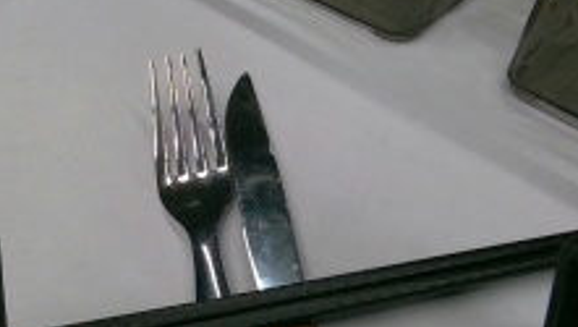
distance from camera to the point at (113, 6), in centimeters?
Roughly 25.0 cm.
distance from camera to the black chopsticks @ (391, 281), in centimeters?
Roughly 15.1 cm.
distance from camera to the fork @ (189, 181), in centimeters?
Roughly 17.8 cm.
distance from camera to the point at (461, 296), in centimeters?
Roughly 15.4 cm.
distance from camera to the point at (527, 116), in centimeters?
Roughly 20.1 cm.
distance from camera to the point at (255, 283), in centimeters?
Roughly 15.5 cm.
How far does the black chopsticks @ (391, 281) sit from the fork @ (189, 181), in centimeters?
Roughly 6.8 cm.
